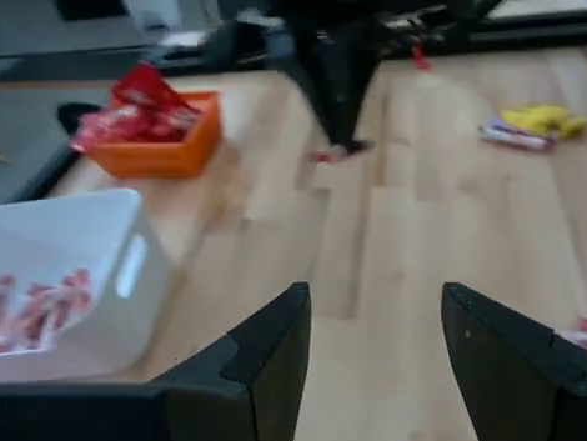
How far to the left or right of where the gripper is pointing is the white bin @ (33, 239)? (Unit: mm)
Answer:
I'd say 306 millimetres to the left.
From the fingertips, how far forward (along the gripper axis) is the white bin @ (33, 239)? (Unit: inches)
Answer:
10.2 inches from the fingertips.
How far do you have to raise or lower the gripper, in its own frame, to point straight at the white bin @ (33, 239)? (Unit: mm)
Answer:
You'd move 85 millimetres down.
